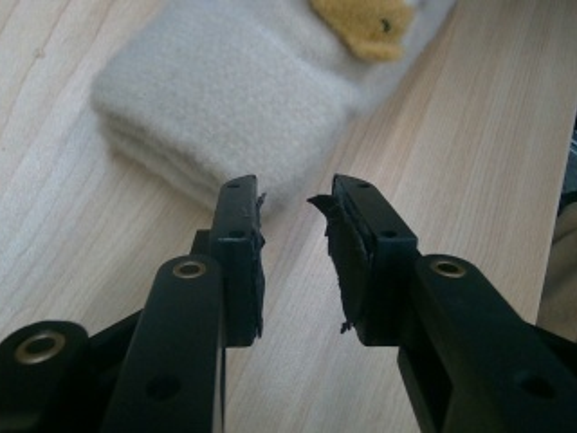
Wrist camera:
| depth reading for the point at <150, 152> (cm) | 13 |
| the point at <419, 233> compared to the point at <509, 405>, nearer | point at <509, 405> |
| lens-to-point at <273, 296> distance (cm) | 14 |
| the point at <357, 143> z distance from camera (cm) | 17 |
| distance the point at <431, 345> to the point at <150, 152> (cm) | 10 |
